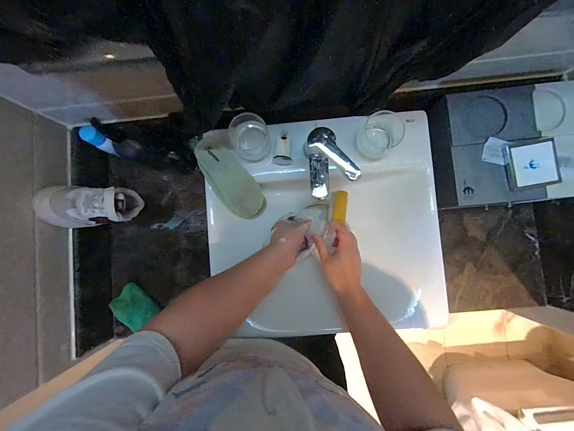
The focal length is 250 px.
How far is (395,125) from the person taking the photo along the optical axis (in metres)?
0.477

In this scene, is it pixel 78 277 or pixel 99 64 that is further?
pixel 78 277

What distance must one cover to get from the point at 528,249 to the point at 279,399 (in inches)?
28.90

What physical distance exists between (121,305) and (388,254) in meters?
0.659

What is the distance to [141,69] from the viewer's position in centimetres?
51.8

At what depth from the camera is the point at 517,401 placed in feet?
4.112

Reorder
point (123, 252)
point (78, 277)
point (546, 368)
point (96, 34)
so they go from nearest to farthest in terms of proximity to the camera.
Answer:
point (96, 34)
point (78, 277)
point (123, 252)
point (546, 368)

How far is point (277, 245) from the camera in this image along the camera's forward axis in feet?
1.539

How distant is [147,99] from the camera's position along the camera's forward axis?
0.553m

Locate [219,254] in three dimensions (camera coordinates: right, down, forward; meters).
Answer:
(-0.143, 0.082, 0.529)

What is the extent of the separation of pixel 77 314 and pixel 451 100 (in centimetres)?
91.1

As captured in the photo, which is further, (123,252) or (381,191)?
(123,252)

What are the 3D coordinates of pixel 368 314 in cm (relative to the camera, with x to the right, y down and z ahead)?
(13.9, 16.8, 42.2)

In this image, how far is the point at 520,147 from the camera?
479 mm

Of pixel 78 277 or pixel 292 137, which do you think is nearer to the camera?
pixel 292 137

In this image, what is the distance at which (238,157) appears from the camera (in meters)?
0.502

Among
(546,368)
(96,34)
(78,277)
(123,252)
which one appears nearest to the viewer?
(96,34)

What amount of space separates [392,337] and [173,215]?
590mm

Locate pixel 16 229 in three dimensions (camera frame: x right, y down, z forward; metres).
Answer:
(-0.509, 0.025, 0.468)

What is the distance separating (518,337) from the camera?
1381 mm

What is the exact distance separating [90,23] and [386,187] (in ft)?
2.102

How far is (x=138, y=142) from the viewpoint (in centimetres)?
59.0

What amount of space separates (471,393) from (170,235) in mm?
1686
